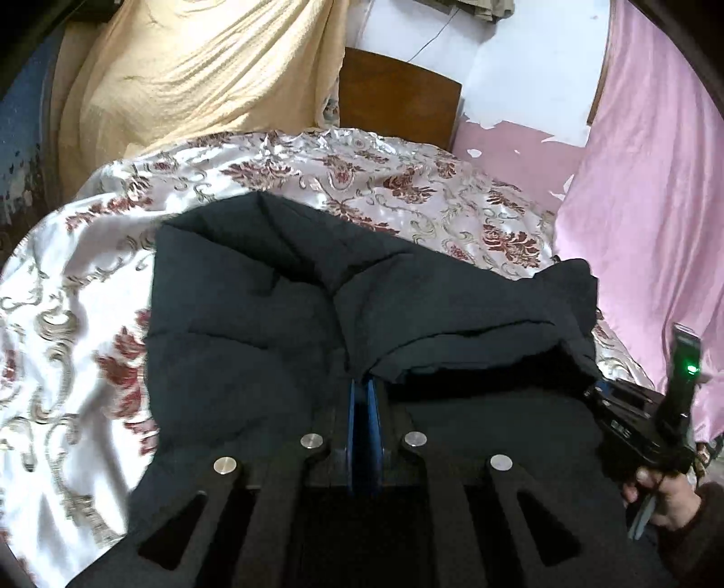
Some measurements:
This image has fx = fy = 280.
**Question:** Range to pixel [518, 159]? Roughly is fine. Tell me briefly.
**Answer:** The depth is 99 centimeters.

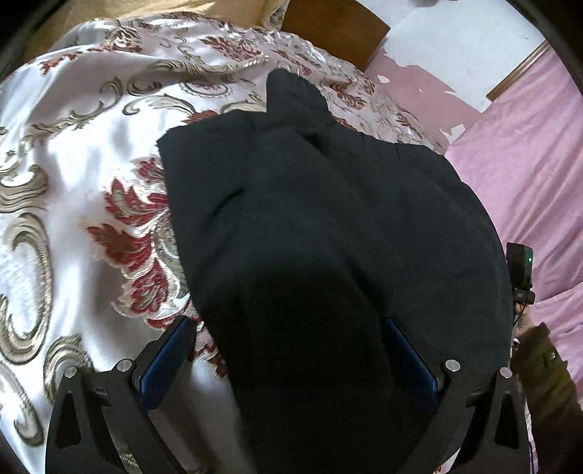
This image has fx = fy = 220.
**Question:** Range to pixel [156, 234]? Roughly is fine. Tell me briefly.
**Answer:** The depth is 11 centimeters.

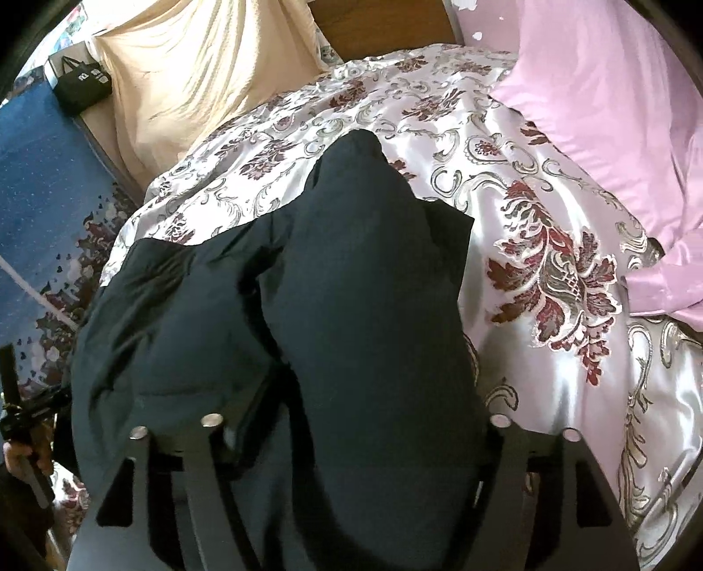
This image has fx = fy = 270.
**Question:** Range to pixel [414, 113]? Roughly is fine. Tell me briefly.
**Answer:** The depth is 46 centimeters.

